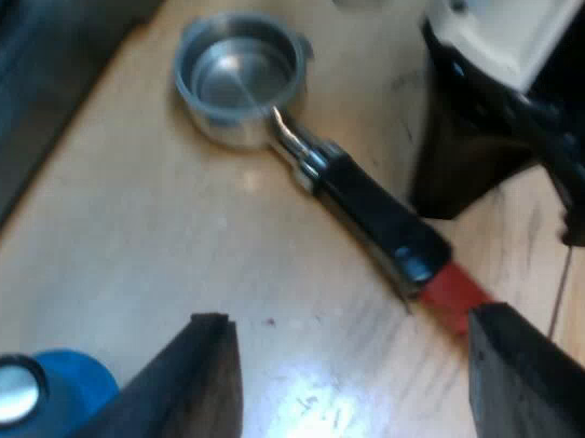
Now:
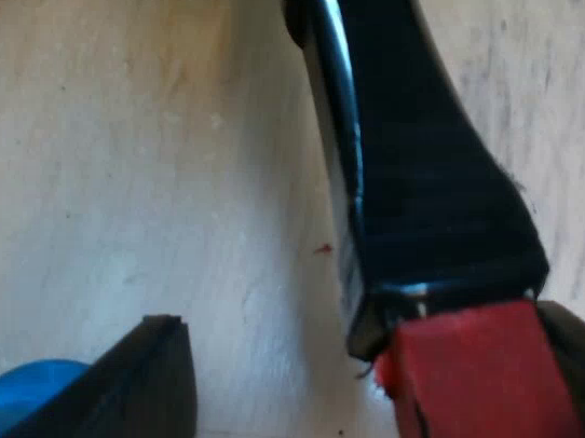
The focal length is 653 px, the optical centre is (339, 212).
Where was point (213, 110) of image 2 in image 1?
[222, 216]
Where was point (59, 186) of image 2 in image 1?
[110, 242]
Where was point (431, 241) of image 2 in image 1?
moved
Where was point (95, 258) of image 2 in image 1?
[120, 295]
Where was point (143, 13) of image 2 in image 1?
[194, 142]
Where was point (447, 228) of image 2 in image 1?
moved
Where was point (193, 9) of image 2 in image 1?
[227, 147]
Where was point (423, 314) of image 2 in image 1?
moved
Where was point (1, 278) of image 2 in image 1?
[56, 294]
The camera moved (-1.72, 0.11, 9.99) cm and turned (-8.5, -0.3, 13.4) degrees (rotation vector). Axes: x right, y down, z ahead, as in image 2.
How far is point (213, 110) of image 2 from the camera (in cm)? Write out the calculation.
In image 1: (222, 216)
Lens distortion: small
Corrected for the turn = (222, 216) rotated by (8.5, 0.3, -13.4) degrees = (217, 146)
Parallax in y = 146 - 110 = 36 px
Pixels from centre = 146 - 212 = -66 px
Depth = (focal length × move down - pixels from centre × move ahead) / parallax = (653 × 0.11 - (-66) × 9.99) / 36 = (71.83 - (-659.34)) / 36 = 731.17 / 36 = 20.3 cm
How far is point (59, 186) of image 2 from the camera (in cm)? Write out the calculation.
In image 1: (110, 242)
Lens distortion: small
Corrected for the turn = (110, 242) rotated by (8.5, 0.3, -13.4) degrees = (116, 198)
Parallax in x = 116 - 59 = 57 px
Pixels from centre = 116 - 339 = -223 px
Depth = (focal length × move right - pixels from centre × move ahead) / parallax = (653 × (-1.72) - (-223) × 9.99) / 57 = (-1123.16 - (-2227.77)) / 57 = 1104.61 / 57 = 19.4 cm
